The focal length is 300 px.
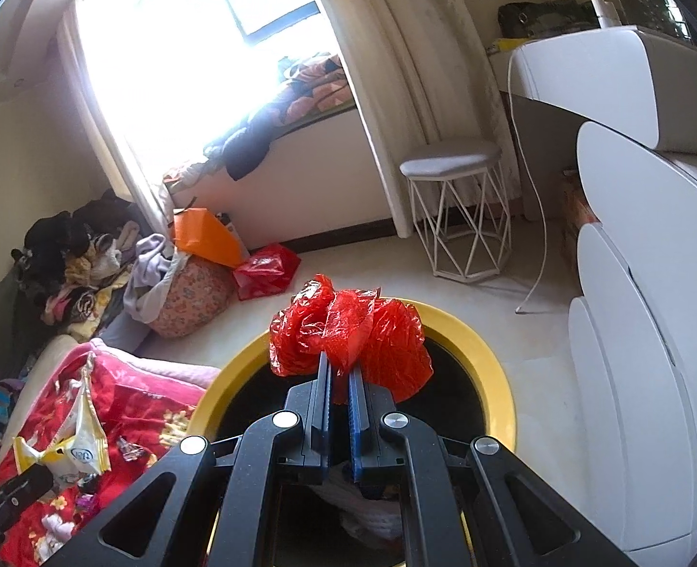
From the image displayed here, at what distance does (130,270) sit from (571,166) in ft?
7.69

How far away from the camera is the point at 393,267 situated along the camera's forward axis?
1243 millimetres

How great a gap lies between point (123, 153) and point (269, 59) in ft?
3.44

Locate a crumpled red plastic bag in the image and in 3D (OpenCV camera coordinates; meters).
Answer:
[349,337], at (0.000, 0.021, 0.114)

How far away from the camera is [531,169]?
3.123 feet

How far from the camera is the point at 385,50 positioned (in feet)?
2.62

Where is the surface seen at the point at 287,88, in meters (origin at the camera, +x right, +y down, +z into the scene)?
(-0.265, -0.878, 1.096)

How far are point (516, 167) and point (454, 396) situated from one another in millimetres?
1097

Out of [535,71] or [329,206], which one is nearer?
[535,71]

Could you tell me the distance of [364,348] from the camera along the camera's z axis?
116 mm

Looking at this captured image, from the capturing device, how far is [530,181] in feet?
3.25

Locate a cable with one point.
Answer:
(545,242)

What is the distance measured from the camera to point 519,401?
60.3 centimetres

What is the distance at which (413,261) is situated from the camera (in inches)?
48.14

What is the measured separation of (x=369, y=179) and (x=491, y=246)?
2.000 feet

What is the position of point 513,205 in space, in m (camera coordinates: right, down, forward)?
(0.726, -0.345, 1.120)

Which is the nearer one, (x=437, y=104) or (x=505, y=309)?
(x=505, y=309)

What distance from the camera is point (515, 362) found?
0.69 metres

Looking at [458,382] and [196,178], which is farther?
[196,178]
